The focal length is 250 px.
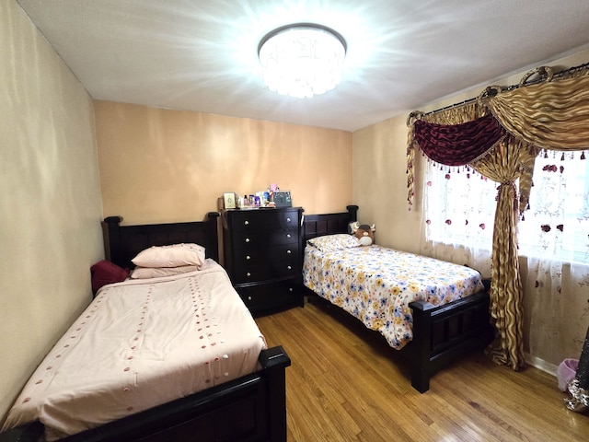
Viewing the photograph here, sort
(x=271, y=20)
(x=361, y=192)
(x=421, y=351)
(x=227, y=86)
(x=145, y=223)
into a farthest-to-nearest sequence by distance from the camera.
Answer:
(x=361, y=192) → (x=145, y=223) → (x=227, y=86) → (x=421, y=351) → (x=271, y=20)

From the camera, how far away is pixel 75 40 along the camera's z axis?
1.48 m

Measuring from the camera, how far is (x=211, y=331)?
1.30 meters

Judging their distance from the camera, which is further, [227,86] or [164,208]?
[164,208]

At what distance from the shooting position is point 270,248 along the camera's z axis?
9.41 feet

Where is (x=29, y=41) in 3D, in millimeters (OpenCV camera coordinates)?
(-1383, -936, 1293)

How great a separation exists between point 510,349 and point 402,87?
2.33 meters

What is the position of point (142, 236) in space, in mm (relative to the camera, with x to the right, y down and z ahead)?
(-1572, 157, 2553)

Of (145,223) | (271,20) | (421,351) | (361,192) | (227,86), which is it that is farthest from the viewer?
(361,192)

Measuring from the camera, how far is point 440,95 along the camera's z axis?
2438 millimetres

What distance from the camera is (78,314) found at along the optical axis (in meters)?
1.68

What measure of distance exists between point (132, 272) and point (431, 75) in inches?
124

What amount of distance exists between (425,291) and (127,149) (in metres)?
3.01

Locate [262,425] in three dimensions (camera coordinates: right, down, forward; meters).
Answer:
(-0.15, 0.98, 1.18)

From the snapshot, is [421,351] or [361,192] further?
[361,192]

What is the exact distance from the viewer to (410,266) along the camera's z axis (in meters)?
2.36

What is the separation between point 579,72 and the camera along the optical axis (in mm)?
1615

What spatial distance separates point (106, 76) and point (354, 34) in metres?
1.89

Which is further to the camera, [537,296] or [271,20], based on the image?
[537,296]

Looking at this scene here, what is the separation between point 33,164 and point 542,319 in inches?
138

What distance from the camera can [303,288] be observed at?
3.18m

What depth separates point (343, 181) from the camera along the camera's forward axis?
3.76 m

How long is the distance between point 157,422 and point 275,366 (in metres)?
0.49
